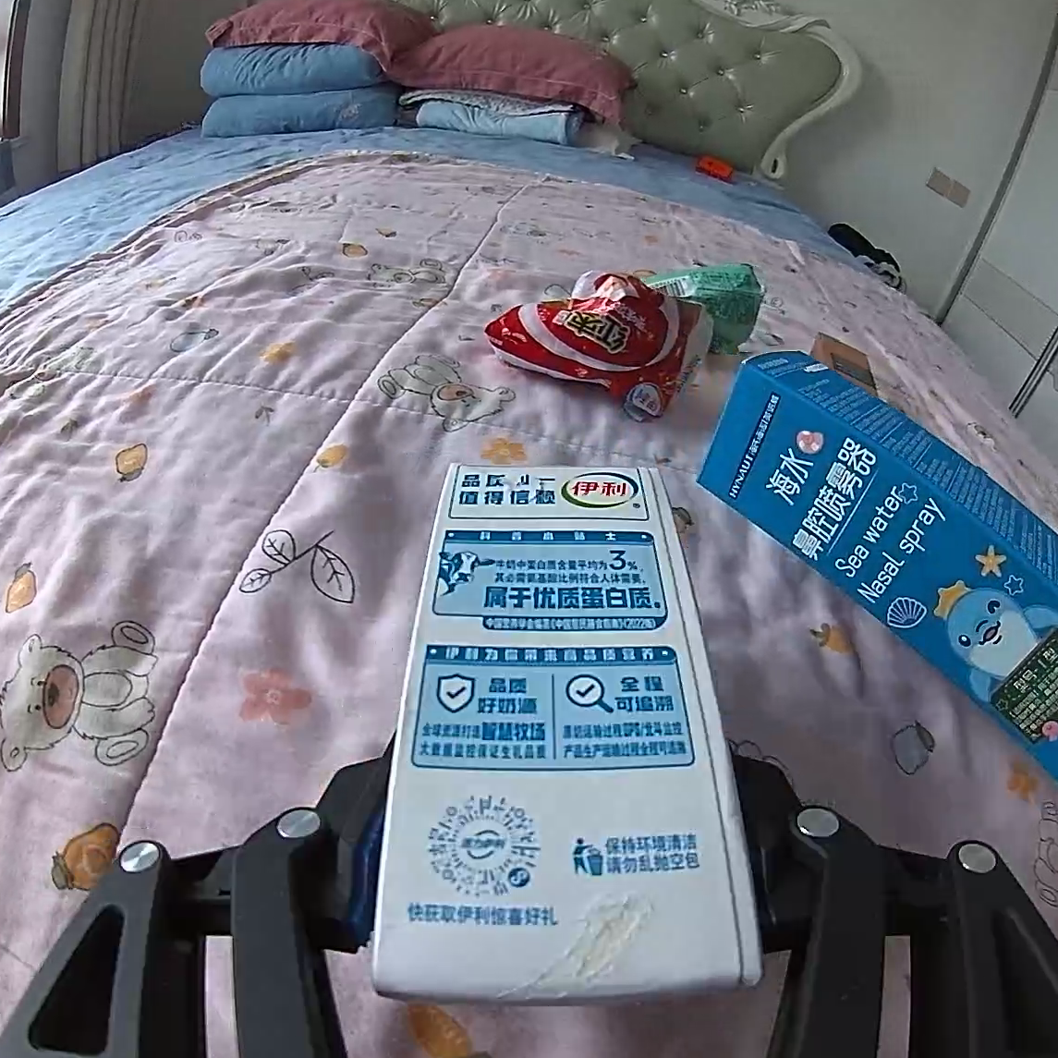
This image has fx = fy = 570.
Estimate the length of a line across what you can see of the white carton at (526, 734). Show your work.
True size: about 4.9 cm
Opposite edges: (398, 732), (723, 738)
Apparent size = sqrt((723 - 398)^2 + (738 - 732)^2) = 325 px
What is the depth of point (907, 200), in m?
1.49
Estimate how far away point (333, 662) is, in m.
0.14
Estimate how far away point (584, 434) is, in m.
0.24
